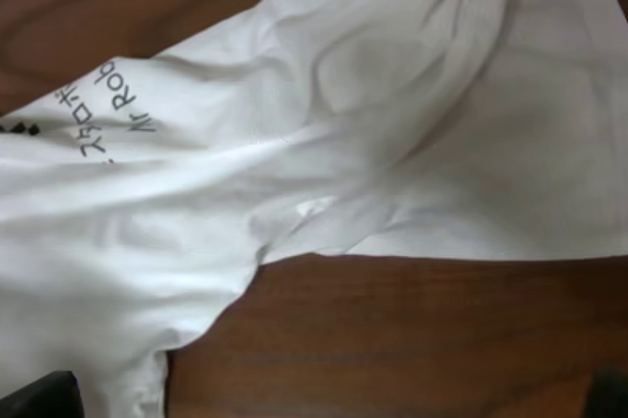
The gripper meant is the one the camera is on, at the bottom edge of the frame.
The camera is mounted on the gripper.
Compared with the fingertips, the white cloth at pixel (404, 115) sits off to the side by 4 centimeters right.
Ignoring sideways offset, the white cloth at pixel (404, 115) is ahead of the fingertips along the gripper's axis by 21 centimeters.
